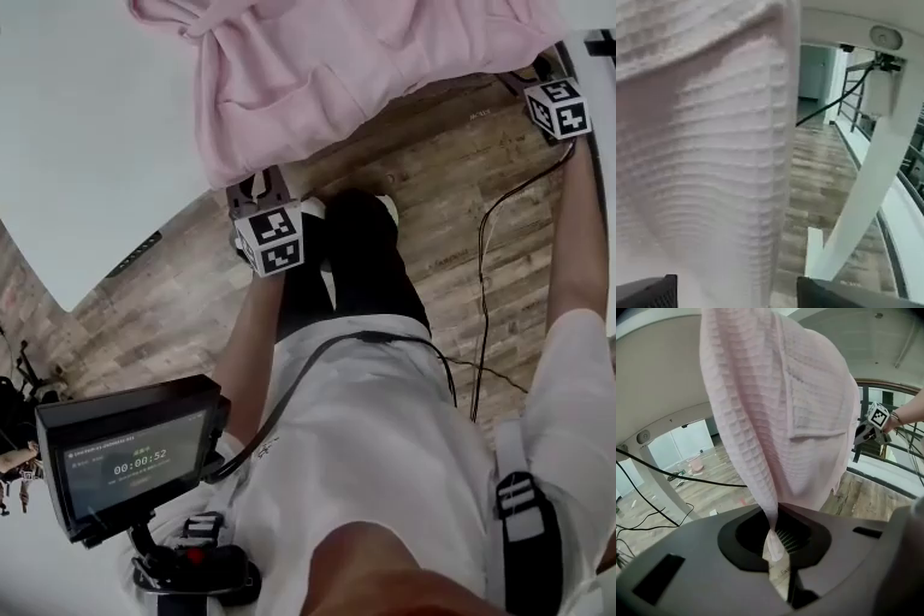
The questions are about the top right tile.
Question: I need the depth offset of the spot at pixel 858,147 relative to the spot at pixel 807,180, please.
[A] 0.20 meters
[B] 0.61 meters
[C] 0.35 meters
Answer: B

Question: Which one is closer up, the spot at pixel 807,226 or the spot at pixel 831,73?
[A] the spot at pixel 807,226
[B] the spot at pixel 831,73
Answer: A

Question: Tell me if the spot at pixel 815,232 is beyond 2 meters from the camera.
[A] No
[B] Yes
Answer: A

